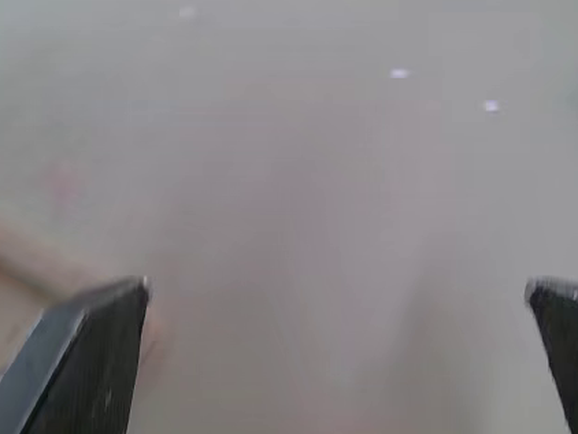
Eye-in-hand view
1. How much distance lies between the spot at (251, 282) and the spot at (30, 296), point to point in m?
0.062 m.
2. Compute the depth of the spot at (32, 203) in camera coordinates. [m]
0.166 m.
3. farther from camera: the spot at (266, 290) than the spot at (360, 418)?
Yep.
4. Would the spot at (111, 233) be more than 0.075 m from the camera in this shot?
Yep.
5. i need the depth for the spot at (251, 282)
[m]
0.152 m.
